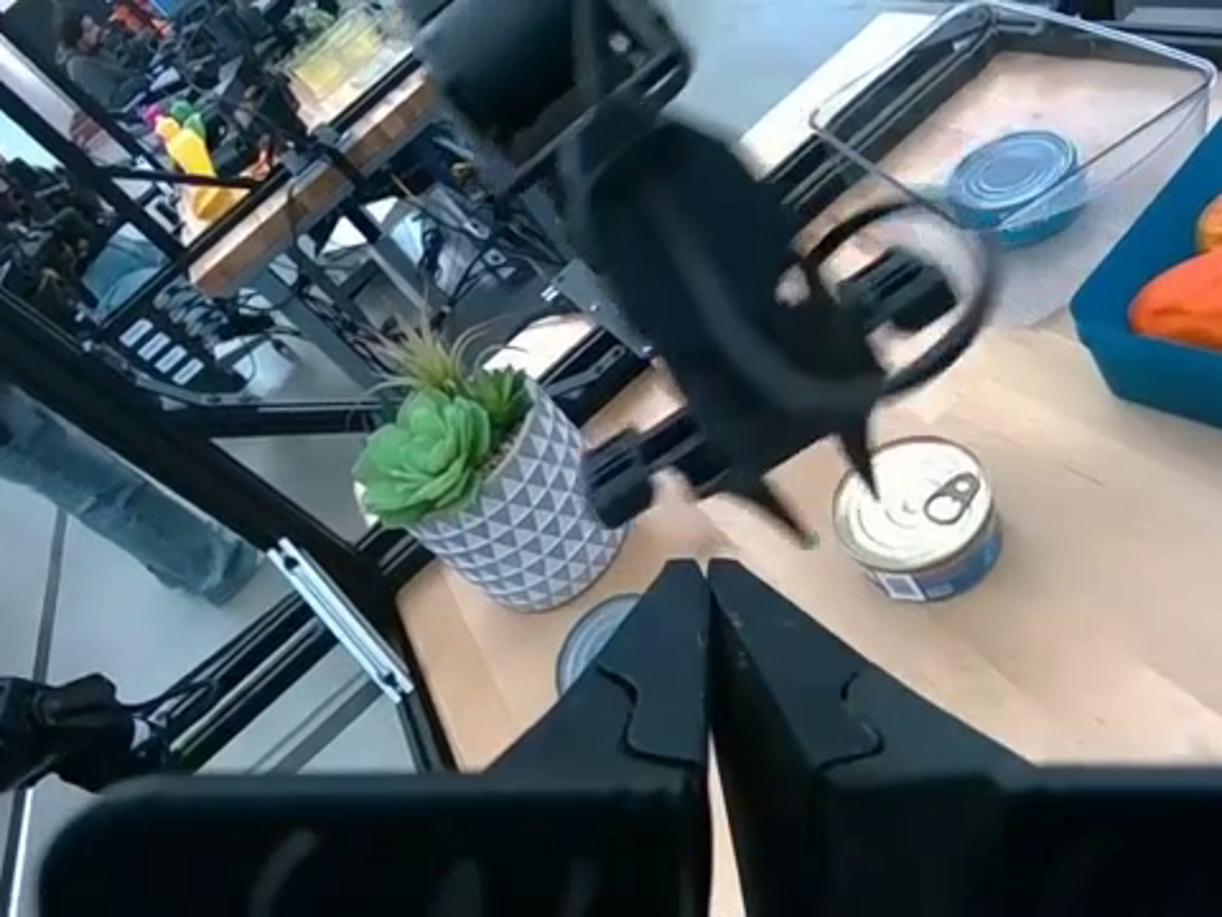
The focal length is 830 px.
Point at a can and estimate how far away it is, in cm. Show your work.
Pixel: (915, 520)
Edge pixels: (892, 441), (944, 598)
Span in the image = sqrt((944 - 892)^2 + (598 - 441)^2) = 165 px
True span ≈ 9.0 cm
Distance = focal length * true span / span in the image = 830 * 9.0 / 165 = 45.3 cm
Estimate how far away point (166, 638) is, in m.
2.538
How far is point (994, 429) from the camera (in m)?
0.497
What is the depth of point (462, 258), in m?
2.697
